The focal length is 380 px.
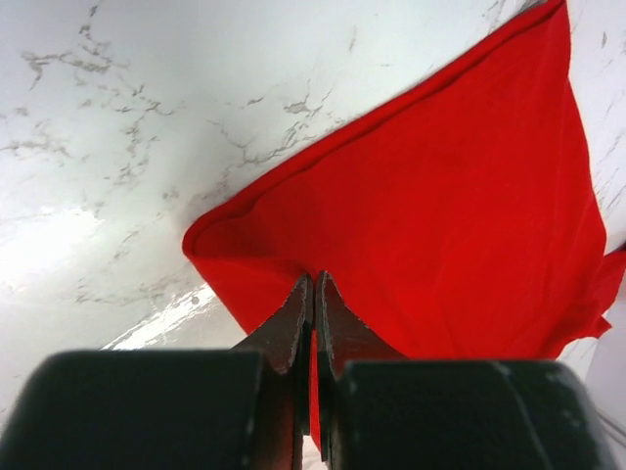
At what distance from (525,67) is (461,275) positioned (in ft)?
0.535

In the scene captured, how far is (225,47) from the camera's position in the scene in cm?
15.0

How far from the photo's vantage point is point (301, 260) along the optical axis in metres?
0.216

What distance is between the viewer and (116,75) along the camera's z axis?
136mm

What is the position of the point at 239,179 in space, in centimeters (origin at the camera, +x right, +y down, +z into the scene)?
(-3.7, -2.7, 17.9)

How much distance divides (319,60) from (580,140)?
0.846ft

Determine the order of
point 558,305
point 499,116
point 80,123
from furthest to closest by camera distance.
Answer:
point 558,305
point 499,116
point 80,123

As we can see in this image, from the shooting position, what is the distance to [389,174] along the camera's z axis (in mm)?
225

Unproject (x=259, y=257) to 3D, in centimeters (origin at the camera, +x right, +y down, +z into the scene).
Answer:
(-3.0, 1.0, 19.4)

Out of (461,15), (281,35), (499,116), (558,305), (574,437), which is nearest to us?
(574,437)

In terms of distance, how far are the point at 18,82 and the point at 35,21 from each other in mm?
20

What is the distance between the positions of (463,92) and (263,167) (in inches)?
5.16

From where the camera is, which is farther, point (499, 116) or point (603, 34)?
point (603, 34)

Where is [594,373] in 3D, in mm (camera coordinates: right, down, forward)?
(577, 286, 793)

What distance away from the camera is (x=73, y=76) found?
129mm

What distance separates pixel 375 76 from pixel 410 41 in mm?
27

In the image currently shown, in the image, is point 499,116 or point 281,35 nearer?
point 281,35

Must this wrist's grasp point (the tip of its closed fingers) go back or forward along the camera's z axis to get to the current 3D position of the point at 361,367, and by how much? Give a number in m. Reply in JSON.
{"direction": "back", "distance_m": 0.116}

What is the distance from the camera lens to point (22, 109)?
4.95 inches

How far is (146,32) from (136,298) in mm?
113

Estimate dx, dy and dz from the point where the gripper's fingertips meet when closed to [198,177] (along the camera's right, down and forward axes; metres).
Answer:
(-0.051, -0.044, 0.019)

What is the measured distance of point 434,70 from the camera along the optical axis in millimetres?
212

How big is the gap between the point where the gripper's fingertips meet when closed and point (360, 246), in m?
0.094

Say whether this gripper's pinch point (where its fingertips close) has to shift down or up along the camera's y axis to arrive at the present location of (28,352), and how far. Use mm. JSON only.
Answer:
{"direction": "down", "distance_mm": 31}

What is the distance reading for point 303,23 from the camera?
0.162 meters

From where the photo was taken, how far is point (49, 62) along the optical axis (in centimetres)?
12.4

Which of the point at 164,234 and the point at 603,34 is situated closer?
the point at 164,234
